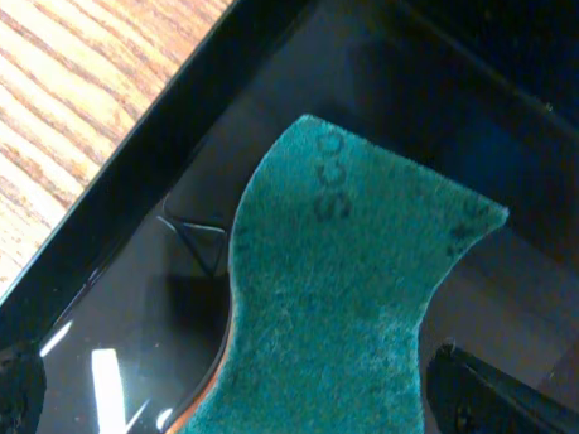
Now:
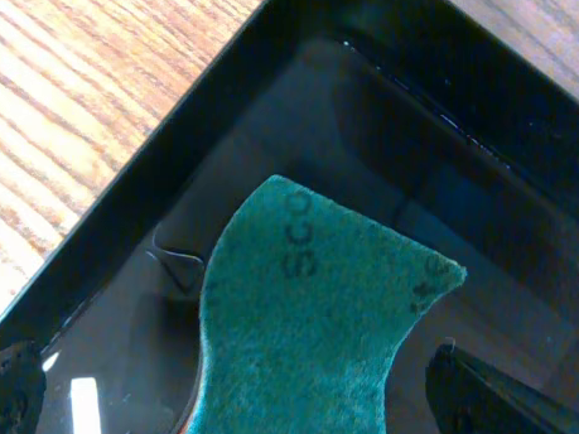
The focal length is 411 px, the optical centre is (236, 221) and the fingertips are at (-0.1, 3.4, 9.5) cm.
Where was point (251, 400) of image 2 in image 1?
[283, 345]
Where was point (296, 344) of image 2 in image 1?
[329, 288]
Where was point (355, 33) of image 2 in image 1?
out of view
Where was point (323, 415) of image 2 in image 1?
[356, 360]
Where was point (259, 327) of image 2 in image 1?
[291, 271]
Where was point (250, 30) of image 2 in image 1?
out of view
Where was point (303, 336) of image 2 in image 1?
[336, 280]
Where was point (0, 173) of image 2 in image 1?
[21, 126]
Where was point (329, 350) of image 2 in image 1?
[363, 294]
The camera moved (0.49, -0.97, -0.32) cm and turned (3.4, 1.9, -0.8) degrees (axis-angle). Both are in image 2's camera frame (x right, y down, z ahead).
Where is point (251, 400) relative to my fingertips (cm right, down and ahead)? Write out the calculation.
Same point in image 1: (283, 345)
Lens distortion: small
With the camera's turn undone = (283, 345) rotated by (-3.4, -1.9, 0.8) degrees = (268, 372)
Shift in y = 372 − 400 = -28 px
Pixels from centre = 372 − 221 = 151 px
Depth = (focal length × move down − pixels from centre × move ahead) ÷ shift = (411 × (-0.97) − 151 × (-0.32)) ÷ (-28) = (-398.67 − (-48.32)) ÷ (-28) = -350.35 ÷ (-28) = 12.5 cm
Right of the camera = (x − centre x) × depth ÷ focal length = (251 − 236) × 12.5 ÷ 411 = 0.5 cm
Down from the camera = (y − centre y) × depth ÷ focal length = (400 − 221) × 12.5 ÷ 411 = 5.4 cm
Offset = (right, down, depth) − fingertips = (0.5, 5.4, 12.5) − (-0.1, 3.4, 9.5) = (0.6, 2.0, 3.0) cm
Would the fingertips close on that exact spot? no
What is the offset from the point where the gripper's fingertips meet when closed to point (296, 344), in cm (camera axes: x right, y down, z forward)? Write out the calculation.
Same point in image 1: (329, 288)
Lens distortion: small
With the camera's turn undone = (329, 288) rotated by (-3.4, -1.9, 0.8) degrees = (315, 314)
Shift in y = 314 − 344 = -30 px
Pixels from centre = 314 − 221 = 93 px
Depth = (focal length × move down − pixels from centre × move ahead) ÷ shift = (411 × (-0.97) − 93 × (-0.32)) ÷ (-30) = (-398.67 − (-29.76)) ÷ (-30) = -368.91 ÷ (-30) = 12.3 cm
Right of the camera = (x − centre x) × depth ÷ focal length = (296 − 236) × 12.3 ÷ 411 = 1.8 cm
Down from the camera = (y − centre y) × depth ÷ focal length = (344 − 221) × 12.3 ÷ 411 = 3.7 cm
Offset = (right, down, depth) − fingertips = (1.8, 3.7, 12.3) − (-0.1, 3.4, 9.5) = (1.9, 0.3, 2.8) cm
Would the fingertips close on that exact spot? no
